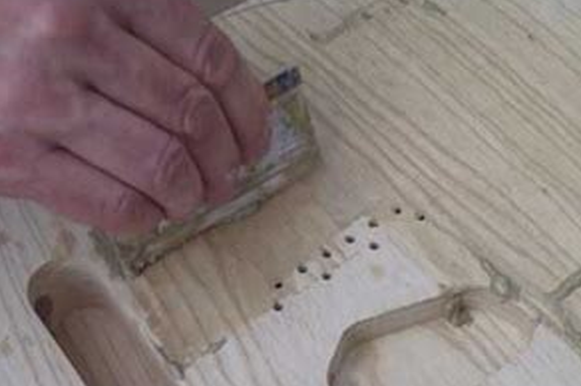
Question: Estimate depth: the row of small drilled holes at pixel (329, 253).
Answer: Looking through the camera, the row of small drilled holes at pixel (329, 253) is about 25.6 in away.

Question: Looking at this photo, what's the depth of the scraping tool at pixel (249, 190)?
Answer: The camera is separated from the scraping tool at pixel (249, 190) by 25.8 in.

